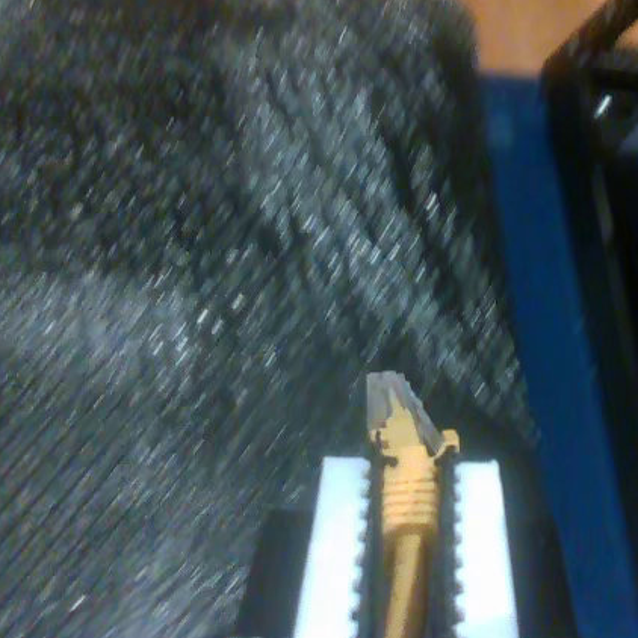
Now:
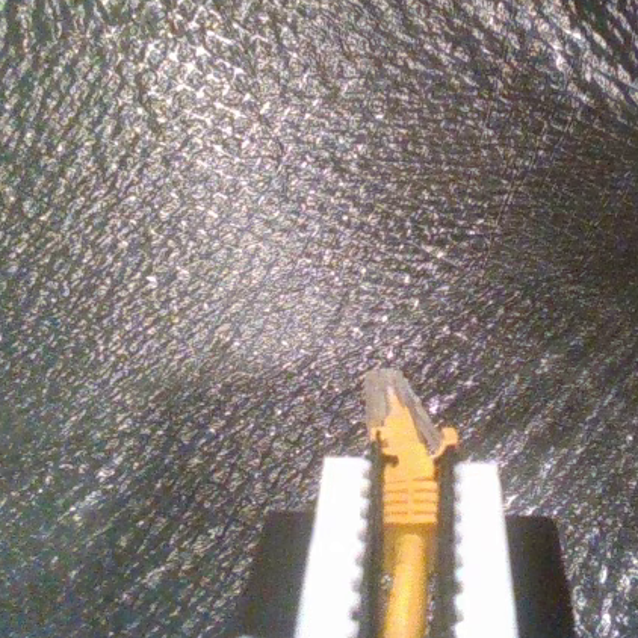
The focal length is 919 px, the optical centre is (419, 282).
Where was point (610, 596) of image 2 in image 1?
out of view
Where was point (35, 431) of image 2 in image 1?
out of view
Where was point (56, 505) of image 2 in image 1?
out of view
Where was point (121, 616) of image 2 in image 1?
out of view
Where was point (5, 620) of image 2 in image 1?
out of view
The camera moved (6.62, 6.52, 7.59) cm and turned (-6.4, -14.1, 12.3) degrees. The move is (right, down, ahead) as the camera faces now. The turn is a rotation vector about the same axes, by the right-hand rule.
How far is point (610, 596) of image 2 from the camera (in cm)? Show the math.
In image 1: out of view, so can't triangulate
Estimated depth ≈ 37.3 cm
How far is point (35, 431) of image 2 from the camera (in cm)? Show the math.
In image 1: out of view, so can't triangulate
Estimated depth ≈ 36.5 cm
